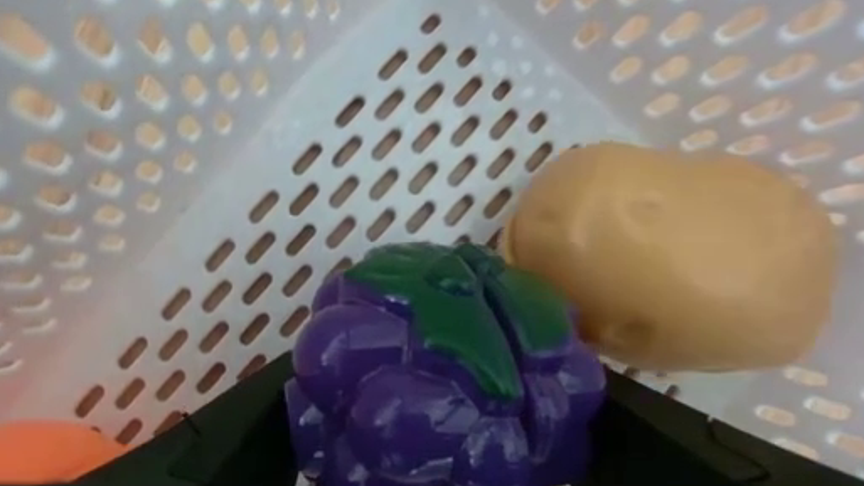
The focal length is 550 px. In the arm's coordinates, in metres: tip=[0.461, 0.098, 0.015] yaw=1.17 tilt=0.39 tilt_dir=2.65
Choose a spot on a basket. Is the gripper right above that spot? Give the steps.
Basket: at (223, 189)
Where the gripper would land: (425, 370)
Offset right in the picture ≈ -0.043 m
Offset up in the picture ≈ 0.038 m
Picture right, in the arm's axes = (cos(yaw), sin(yaw)) = (cos(1.17), sin(1.17)) = (0.390, 0.921)
Picture up, in the arm's axes = (-sin(yaw), cos(yaw)) = (-0.921, 0.390)
Move = offset right * picture right + offset up * picture up = -0.043 * (0.390, 0.921) + 0.038 * (-0.921, 0.390) = (-0.052, -0.025) m
Target = tip + move = (0.461, 0.098) + (-0.052, -0.025) = (0.409, 0.073) m
Length of the move = sqrt((-0.052)^2 + (-0.025)^2) = 0.058 m
Lined up (within 0.02 m)? 0.058 >= 0.02, so no
